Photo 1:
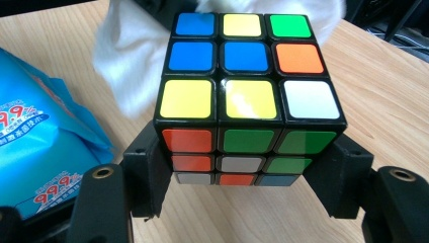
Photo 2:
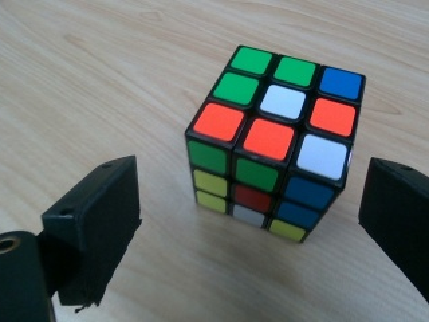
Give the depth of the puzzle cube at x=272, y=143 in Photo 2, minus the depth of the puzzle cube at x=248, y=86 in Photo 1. 4 centimetres
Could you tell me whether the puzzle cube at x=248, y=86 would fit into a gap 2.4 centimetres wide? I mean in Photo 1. no
